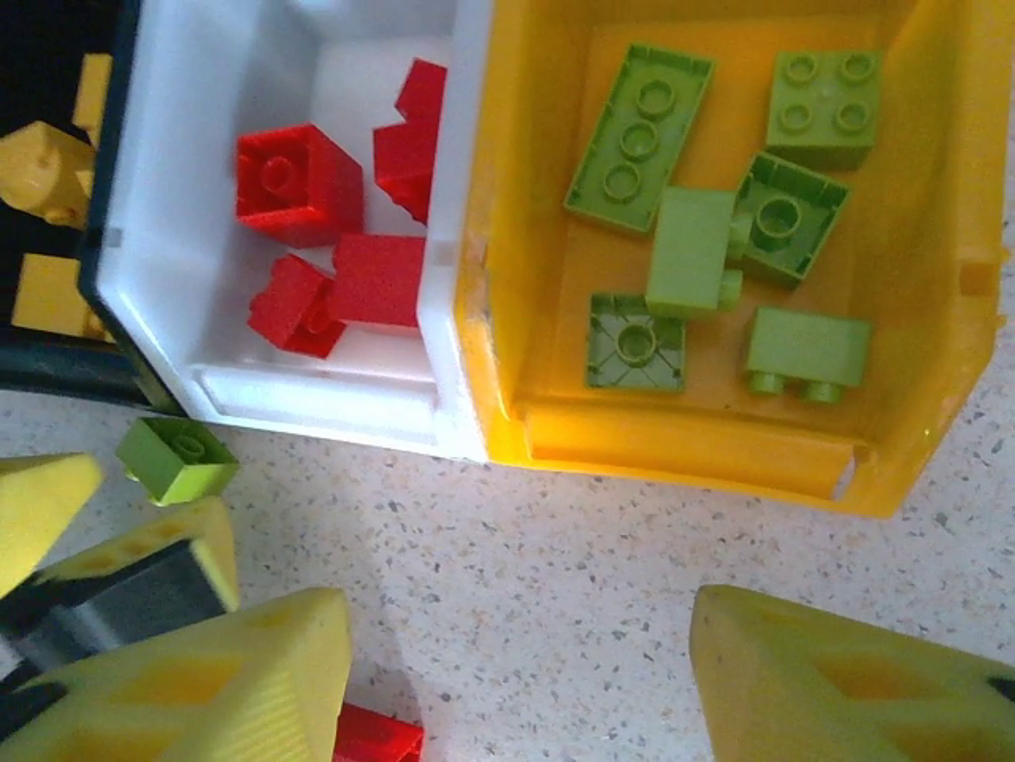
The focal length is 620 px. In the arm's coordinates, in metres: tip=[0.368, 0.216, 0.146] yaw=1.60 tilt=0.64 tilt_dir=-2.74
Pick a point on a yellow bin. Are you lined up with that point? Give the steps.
Yellow bin: at (682, 442)
Going straight down, the gripper lands at: (615, 531)
Offset right in the image: about 0.024 m
Offset up in the image: about 0.029 m
Image right, in the arm's axes = (cos(yaw), sin(yaw)) = (cos(1.60), sin(1.60)) = (-0.029, 1.000)
Image up, in the arm's axes = (-sin(yaw), cos(yaw)) = (-1.000, -0.029)
Move = offset right * image right + offset up * image up = 0.024 * (-0.029, 1.000) + 0.029 * (-1.000, -0.029) = (-0.030, 0.023) m
Target = tip + move = (0.368, 0.216) + (-0.030, 0.023) = (0.338, 0.239) m
Length of the move = sqrt((-0.030)^2 + 0.023^2) = 0.038 m
Lined up (within 0.02 m)? 0.038 >= 0.02, so no
